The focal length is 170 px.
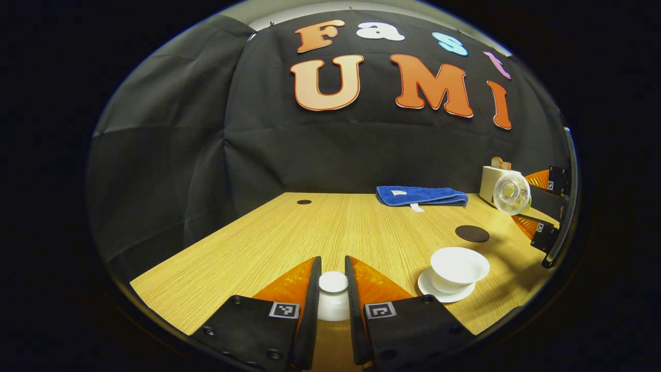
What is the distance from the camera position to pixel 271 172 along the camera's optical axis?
707mm

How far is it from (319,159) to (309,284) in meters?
0.626

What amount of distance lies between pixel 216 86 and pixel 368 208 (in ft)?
2.817

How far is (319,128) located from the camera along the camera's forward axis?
63.5 centimetres

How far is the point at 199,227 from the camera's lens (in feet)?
1.564

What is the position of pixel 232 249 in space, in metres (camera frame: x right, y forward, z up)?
(-0.200, 0.276, -0.137)

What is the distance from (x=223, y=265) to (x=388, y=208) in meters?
0.510

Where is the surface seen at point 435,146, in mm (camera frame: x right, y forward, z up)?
(427, 560, 204)

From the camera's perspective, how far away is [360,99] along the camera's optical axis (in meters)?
0.566

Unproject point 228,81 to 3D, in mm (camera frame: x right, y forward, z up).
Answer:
(-479, 497, 576)

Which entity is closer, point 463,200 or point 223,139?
point 463,200

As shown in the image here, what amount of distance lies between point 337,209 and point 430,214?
12.07 inches

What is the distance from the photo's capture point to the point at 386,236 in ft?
1.153

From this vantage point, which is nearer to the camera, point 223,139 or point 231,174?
point 223,139

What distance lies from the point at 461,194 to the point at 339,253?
51.4 centimetres

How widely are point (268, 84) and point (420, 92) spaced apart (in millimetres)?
657

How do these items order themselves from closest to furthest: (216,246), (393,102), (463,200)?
(216,246), (463,200), (393,102)

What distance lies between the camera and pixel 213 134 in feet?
1.702

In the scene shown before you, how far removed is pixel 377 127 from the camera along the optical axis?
59.5 centimetres

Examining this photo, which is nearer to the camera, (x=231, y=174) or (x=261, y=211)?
(x=261, y=211)

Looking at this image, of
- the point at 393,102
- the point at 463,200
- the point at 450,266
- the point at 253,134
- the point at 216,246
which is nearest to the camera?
the point at 450,266

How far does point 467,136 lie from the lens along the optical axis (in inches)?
19.33

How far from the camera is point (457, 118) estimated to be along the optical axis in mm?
477
